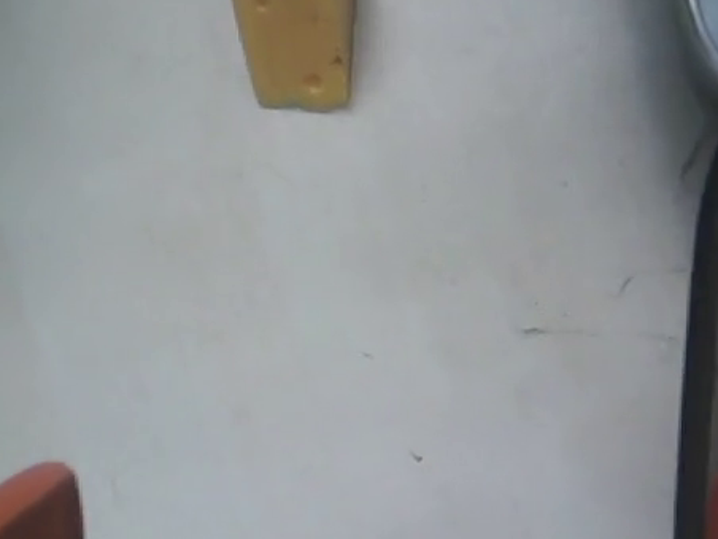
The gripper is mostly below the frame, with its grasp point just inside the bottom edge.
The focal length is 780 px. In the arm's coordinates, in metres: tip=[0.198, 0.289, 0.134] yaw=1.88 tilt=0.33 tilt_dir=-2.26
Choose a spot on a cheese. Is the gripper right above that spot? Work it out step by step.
Cheese: at (294, 32)
Spot straight below the gripper: (473, 377)
Offset right in the image: about -0.059 m
Offset up in the image: about 0.110 m
Image right, in the arm's axes = (cos(yaw), sin(yaw)) = (cos(1.88), sin(1.88)) = (-0.304, 0.953)
Image up, in the arm's axes = (-sin(yaw), cos(yaw)) = (-0.953, -0.304)
Move = offset right * image right + offset up * image up = -0.059 * (-0.304, 0.953) + 0.110 * (-0.953, -0.304) = (-0.087, -0.090) m
Goal = tip + move = (0.198, 0.289) + (-0.087, -0.090) = (0.111, 0.199) m
Distance to move = sqrt((-0.087)^2 + (-0.090)^2) = 0.125 m
Lined up (within 0.02 m)? 0.125 >= 0.02, so no
